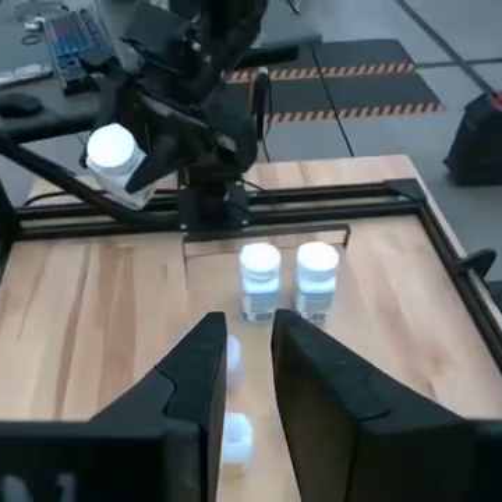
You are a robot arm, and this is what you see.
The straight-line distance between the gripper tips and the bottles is 35 cm.
